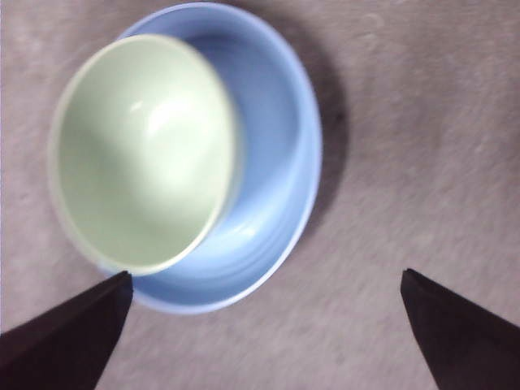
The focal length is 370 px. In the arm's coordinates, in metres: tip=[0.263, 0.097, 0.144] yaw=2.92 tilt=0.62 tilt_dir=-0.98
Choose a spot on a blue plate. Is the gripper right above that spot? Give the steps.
Blue plate: pixel (280, 174)
Going straight down, the gripper lands at: (351, 249)
Gap right in the picture ≈ -0.045 m
Gap up in the picture ≈ 0.047 m
Picture right, in the arm's axes = (cos(yaw), sin(yaw)) = (cos(2.92), sin(2.92)) = (-0.976, 0.220)
Picture up, in the arm's axes = (-sin(yaw), cos(yaw)) = (-0.220, -0.976)
Move = gap right × picture right + gap up × picture up = -0.045 × (-0.976, 0.220) + 0.047 × (-0.220, -0.976) = (0.034, -0.056) m
Target = tip + move = (0.263, 0.097) + (0.034, -0.056) = (0.297, 0.041) m
Length of the move = √(0.034² + (-0.056)²) = 0.066 m
Lined up (within 0.02 m)? 0.066 ≥ 0.02, so no
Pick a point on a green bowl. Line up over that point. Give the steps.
Green bowl: pixel (142, 155)
Going straight down, the gripper lands at: (351, 249)
Gap right in the picture ≈ -0.154 m
Gap up in the picture ≈ 0.064 m
Picture right, in the arm's axes = (cos(yaw), sin(yaw)) = (cos(2.92), sin(2.92)) = (-0.976, 0.220)
Picture up, in the arm's axes = (-sin(yaw), cos(yaw)) = (-0.220, -0.976)
Move = gap right × picture right + gap up × picture up = -0.154 × (-0.976, 0.220) + 0.064 × (-0.220, -0.976) = (0.136, -0.096) m
Target = tip + move = (0.263, 0.097) + (0.136, -0.096) = (0.399, 0.001) m
Length of the move = √(0.136² + (-0.096)²) = 0.166 m
Already lined up (within 0.02 m)? 0.166 ≥ 0.02, so no
